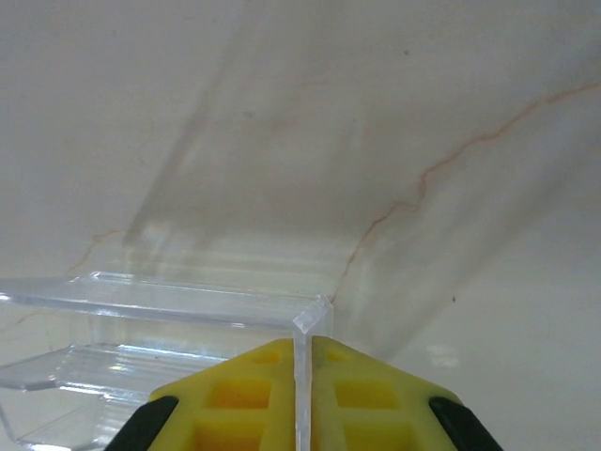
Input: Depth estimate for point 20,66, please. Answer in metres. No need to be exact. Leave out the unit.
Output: 0.15
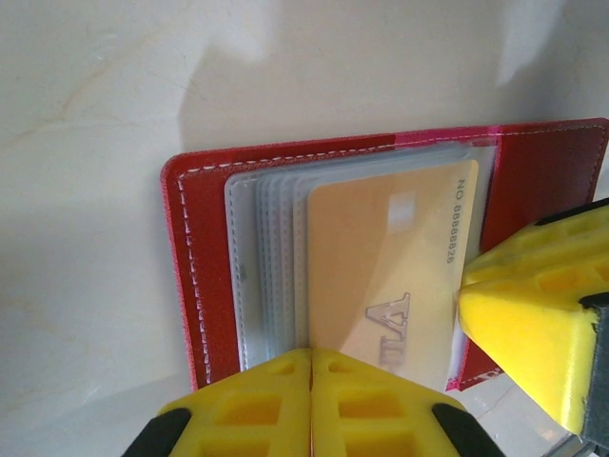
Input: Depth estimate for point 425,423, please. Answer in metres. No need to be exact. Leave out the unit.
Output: 0.06
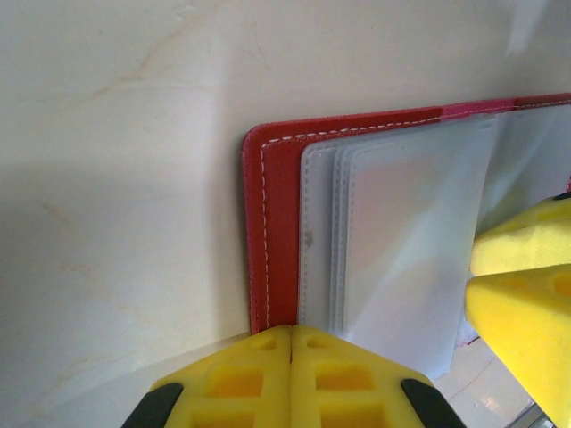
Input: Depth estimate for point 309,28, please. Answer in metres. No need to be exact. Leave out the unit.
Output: 0.07
